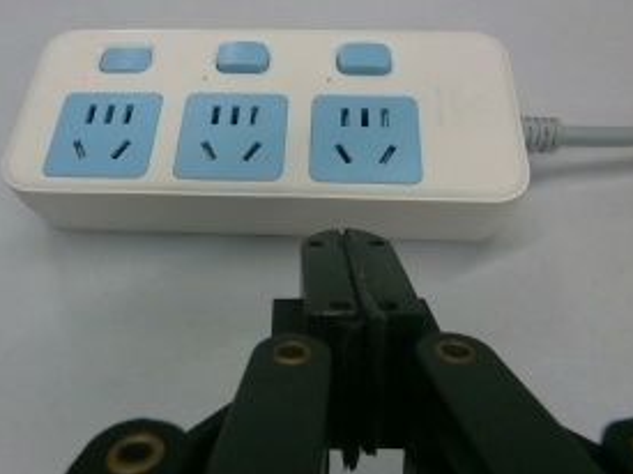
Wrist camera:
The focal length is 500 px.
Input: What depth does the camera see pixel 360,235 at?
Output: roughly 11.9 centimetres
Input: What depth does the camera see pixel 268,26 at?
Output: roughly 22.2 centimetres
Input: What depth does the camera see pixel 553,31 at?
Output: roughly 22.0 centimetres
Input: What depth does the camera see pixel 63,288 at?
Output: roughly 16.8 centimetres
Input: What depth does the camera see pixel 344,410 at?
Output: roughly 8.1 centimetres
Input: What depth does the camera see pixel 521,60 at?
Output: roughly 21.2 centimetres
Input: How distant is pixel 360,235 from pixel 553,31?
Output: roughly 16.4 centimetres
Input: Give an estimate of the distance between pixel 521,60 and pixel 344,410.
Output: roughly 18.6 centimetres
